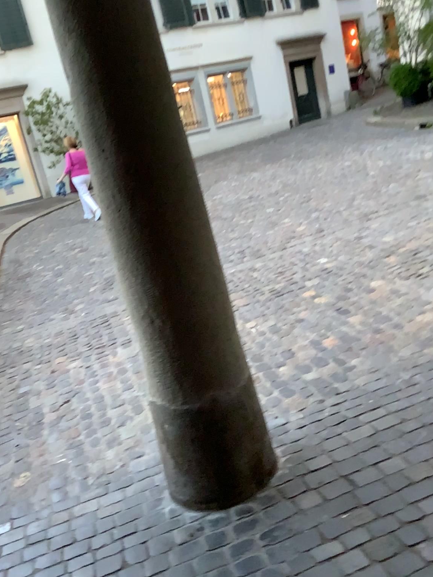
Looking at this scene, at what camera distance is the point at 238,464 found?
227 cm

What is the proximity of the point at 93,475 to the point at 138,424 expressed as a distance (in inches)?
17.6

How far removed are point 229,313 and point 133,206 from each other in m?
0.53

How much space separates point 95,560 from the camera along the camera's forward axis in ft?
7.11

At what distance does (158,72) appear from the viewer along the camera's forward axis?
1984mm

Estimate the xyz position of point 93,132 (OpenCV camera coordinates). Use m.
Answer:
(-0.40, -0.51, 1.97)

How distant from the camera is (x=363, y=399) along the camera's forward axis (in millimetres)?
2759

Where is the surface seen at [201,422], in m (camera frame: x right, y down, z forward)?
(-0.06, 0.49, 2.22)

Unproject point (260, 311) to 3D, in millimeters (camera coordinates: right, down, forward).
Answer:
(317, 161, 4292)

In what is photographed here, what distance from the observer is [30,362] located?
4577 millimetres

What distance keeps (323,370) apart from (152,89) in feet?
5.83

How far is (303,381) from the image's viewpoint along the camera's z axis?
308cm

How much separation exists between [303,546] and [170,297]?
3.03 feet

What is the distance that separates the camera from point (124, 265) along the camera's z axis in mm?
2124

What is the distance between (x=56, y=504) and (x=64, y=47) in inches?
72.3

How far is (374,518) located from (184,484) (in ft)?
2.36

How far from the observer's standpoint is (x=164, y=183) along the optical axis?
1997mm

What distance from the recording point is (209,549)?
81.4 inches
